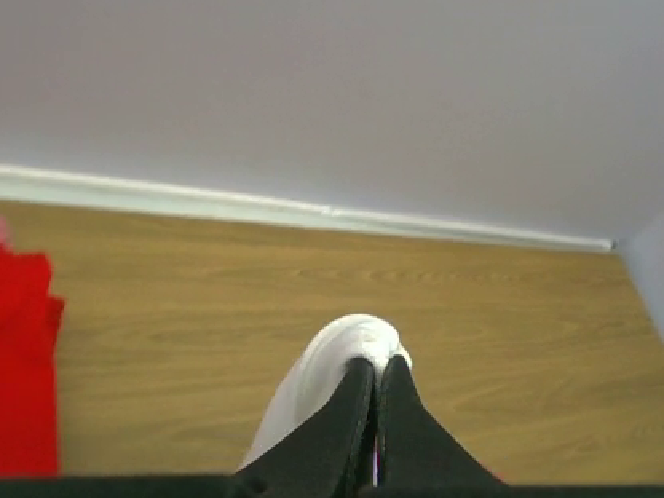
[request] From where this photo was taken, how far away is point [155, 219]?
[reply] Looks like 647 mm.
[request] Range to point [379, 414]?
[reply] Point [379, 414] sits about 104 mm away.
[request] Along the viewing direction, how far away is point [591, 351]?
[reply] About 811 mm.
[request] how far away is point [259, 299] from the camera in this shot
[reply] Approximately 641 mm.
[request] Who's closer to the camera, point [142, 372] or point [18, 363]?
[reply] Point [18, 363] is nearer the lens.
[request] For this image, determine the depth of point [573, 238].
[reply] Maybe 951 mm.
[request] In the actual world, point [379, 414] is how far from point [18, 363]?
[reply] Around 384 mm, point to point.
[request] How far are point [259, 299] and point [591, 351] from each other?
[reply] I get 466 mm.
